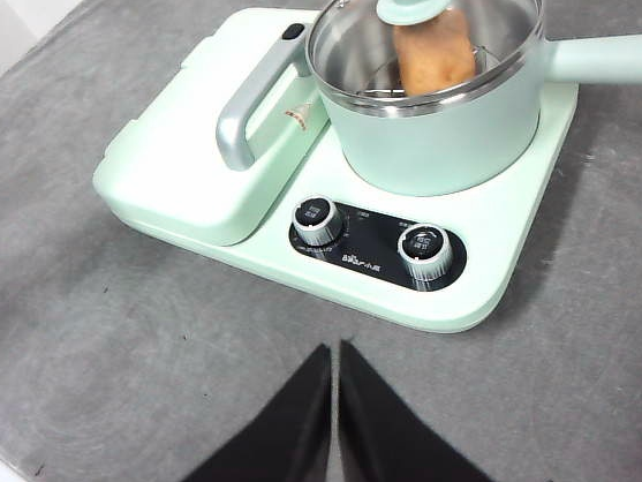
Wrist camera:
- distance between the orange-brown potato located at <435, 54> and the flat mint-green griddle cover located at <202, 134>: 20.2 centimetres
- the spot at pixel <573, 277> → the small steamer located at <438, 122> length: 15.3 centimetres
- distance between the spot at pixel <216, 197> and the spot at pixel <553, 390>: 26.6 centimetres
